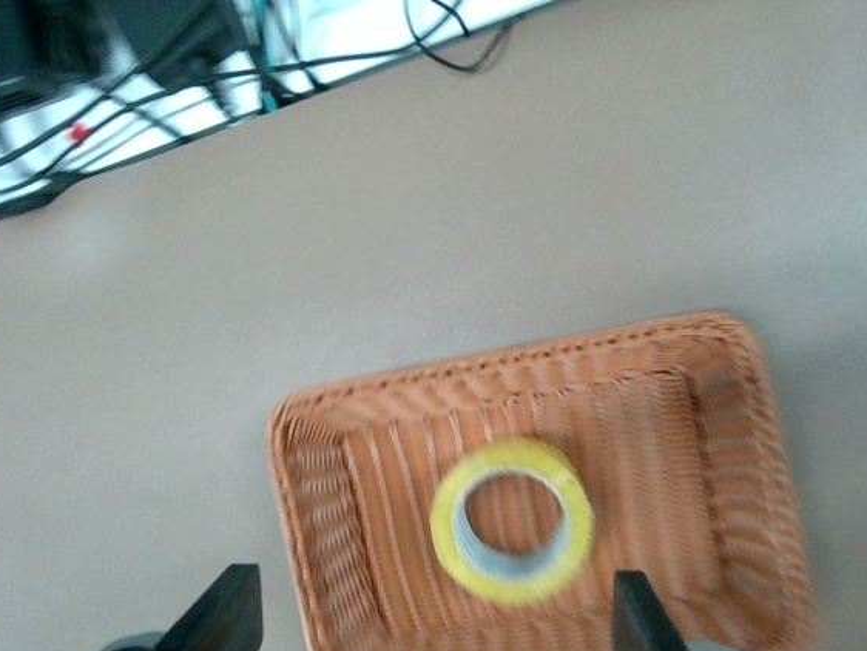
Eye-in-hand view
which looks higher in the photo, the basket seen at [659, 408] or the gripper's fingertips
the basket seen at [659, 408]
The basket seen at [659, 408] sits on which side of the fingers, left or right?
right
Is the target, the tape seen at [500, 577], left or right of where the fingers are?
right
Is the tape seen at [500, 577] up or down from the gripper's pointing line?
down
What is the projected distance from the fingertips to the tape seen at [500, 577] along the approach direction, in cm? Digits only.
25.7
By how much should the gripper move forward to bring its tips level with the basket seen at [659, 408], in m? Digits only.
0.288
